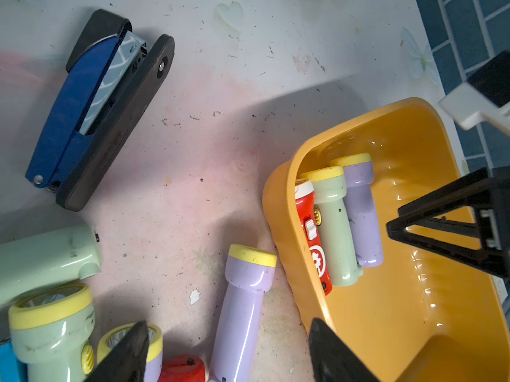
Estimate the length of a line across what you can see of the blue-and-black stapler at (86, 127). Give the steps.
Actual span ≈ 13.6 cm
Endpoints: (54, 192), (134, 34)
Apparent span = √((134 − 54)² + (192 − 34)²) = 177 px
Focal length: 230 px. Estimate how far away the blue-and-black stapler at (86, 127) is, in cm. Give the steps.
Depth = focal length × actual span / apparent span = 230 × 13.6 / 177 = 17.7 cm
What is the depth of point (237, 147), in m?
0.245
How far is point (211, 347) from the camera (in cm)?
21.8
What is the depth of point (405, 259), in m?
0.329
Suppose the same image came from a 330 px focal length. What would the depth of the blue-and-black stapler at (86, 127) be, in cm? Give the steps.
Depth = focal length × actual span / apparent span = 330 × 13.6 / 177 = 25.4 cm
